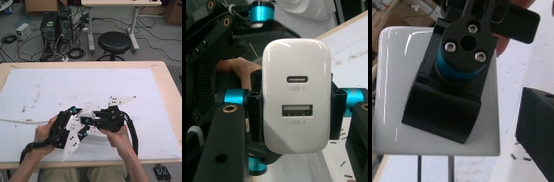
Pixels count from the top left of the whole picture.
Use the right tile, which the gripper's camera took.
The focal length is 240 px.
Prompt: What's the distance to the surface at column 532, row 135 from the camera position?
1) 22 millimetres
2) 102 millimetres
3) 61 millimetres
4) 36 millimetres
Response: 2

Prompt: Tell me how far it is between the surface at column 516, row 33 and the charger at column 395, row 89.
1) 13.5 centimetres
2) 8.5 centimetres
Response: 2

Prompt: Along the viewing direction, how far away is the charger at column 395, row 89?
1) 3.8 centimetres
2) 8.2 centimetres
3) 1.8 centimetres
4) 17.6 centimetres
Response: 2

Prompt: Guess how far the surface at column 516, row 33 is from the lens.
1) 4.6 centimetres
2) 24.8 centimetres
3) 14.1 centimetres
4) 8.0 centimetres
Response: 3

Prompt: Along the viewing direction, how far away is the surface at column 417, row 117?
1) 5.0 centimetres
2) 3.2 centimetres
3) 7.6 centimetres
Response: 3

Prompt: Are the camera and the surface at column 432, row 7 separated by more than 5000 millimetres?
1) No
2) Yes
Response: 1

